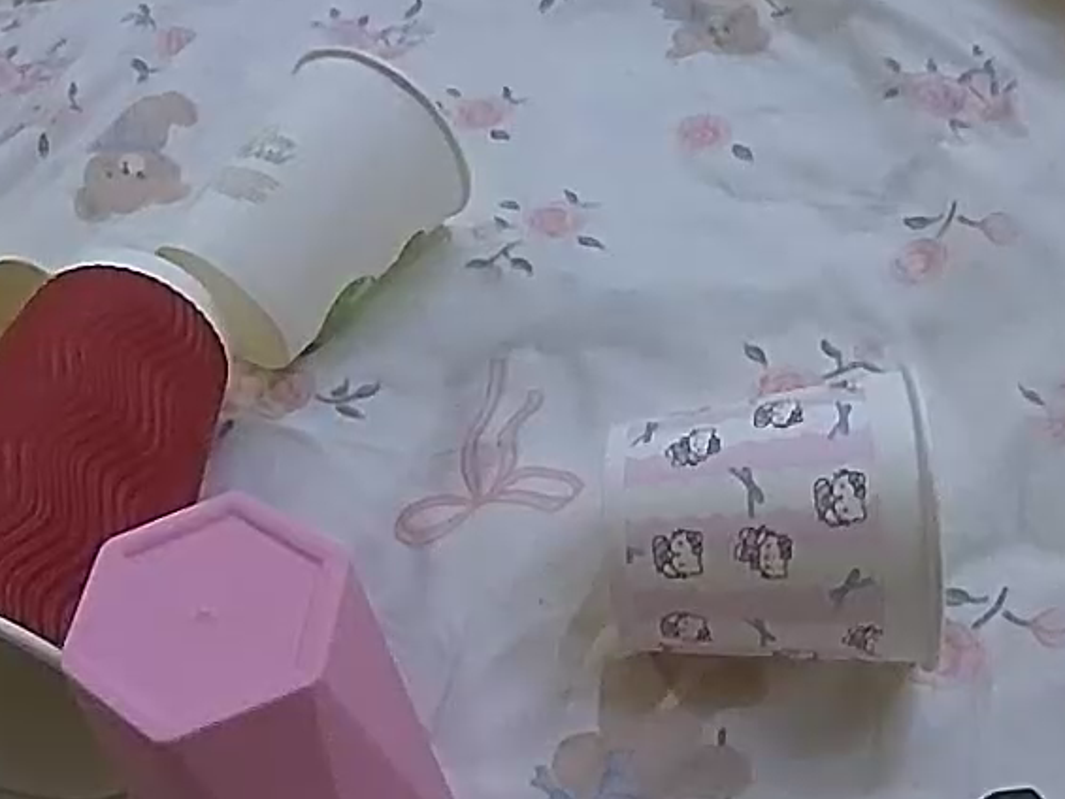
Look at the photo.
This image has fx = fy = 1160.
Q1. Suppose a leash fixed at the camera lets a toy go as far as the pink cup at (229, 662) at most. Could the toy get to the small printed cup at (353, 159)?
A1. no

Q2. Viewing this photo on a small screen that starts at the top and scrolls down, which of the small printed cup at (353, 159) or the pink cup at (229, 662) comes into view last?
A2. the pink cup

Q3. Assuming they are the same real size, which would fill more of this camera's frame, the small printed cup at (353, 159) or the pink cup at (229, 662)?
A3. the pink cup

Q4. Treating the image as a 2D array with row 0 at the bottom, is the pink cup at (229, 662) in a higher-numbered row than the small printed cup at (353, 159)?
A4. no

